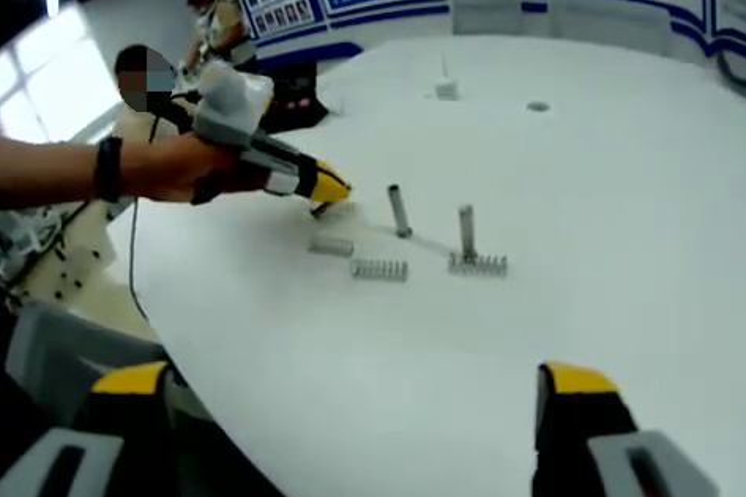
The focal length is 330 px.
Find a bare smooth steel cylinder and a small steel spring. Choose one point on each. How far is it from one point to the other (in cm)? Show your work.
Bare smooth steel cylinder: pixel (391, 190), depth ≈ 30.7 cm
Small steel spring: pixel (363, 269), depth ≈ 31.2 cm
Offset in the image plane ≈ 7.9 cm
Depth offset = 31.2 − 30.7 = 0.5 cm
Distance = √(offset in the image plane² + depth offset²) = √(7.9² + 0.5²) = 7.9 cm
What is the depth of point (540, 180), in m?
0.337
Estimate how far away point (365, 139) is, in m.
0.527
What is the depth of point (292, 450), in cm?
19.0
